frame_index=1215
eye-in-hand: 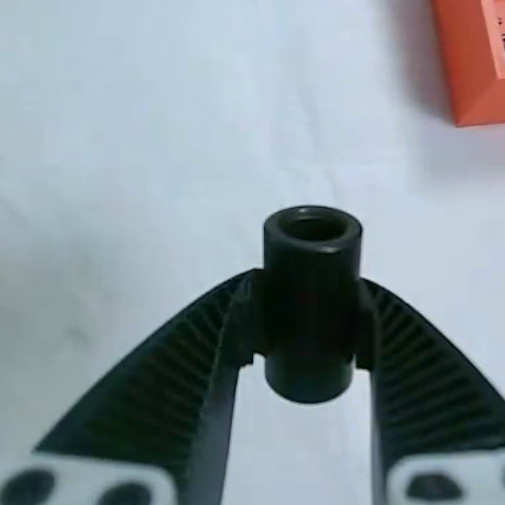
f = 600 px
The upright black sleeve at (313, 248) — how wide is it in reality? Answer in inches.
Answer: 0.9 inches or so.
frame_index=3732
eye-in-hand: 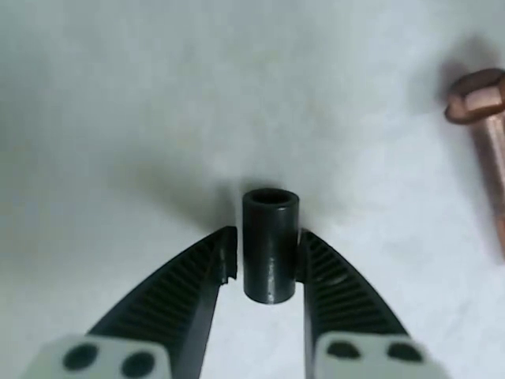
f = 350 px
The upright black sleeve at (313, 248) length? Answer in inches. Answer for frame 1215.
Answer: Around 1.7 inches, longest side.
